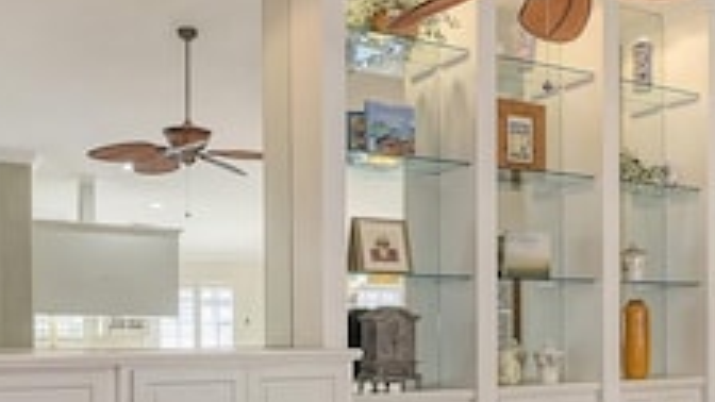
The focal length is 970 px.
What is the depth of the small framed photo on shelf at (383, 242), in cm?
469.5
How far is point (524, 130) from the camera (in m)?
5.086
